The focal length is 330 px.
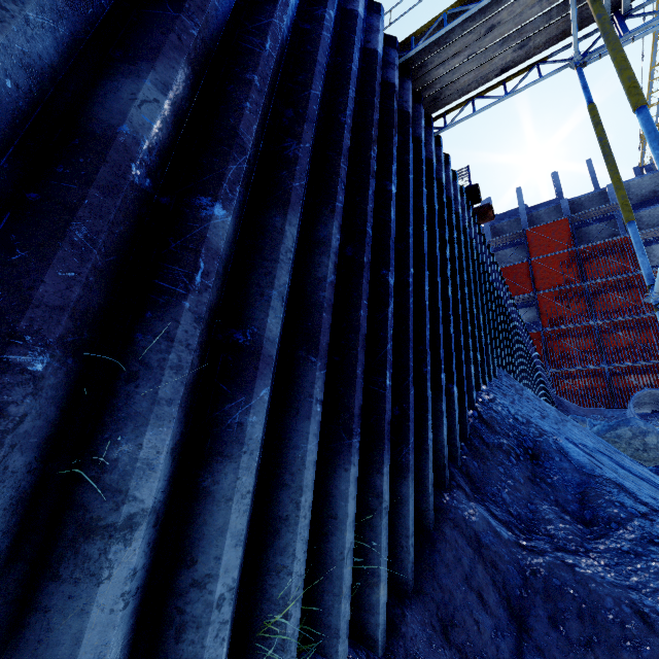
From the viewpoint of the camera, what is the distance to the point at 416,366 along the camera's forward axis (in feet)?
12.8

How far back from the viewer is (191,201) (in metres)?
1.78

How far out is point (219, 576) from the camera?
57.8 inches

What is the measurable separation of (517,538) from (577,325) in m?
33.2

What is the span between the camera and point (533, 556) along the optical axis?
10.3 ft

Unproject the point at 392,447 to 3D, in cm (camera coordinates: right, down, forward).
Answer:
(61, 113, 316)

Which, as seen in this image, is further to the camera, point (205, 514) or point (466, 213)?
point (466, 213)

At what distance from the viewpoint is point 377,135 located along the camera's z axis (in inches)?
153

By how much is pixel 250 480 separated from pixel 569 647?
2848 mm

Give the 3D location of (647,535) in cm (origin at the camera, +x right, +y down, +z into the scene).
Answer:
(328, 213, 340)

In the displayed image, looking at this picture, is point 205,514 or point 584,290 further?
point 584,290

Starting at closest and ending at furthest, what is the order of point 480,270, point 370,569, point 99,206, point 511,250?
point 99,206
point 370,569
point 480,270
point 511,250

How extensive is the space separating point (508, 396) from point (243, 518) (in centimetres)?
586

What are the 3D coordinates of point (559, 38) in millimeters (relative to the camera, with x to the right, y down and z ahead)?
(3585, -4531, 5133)

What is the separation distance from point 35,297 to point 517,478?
16.8ft

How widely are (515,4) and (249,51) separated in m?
4.97

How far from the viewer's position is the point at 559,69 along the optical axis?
5051 mm

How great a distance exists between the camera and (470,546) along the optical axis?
3189 millimetres

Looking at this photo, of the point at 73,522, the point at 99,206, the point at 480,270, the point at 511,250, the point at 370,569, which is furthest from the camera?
the point at 511,250

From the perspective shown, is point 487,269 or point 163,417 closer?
point 163,417

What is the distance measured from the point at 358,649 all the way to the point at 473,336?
16.9 ft

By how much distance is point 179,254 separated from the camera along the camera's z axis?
1.65m

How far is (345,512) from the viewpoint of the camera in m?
2.27
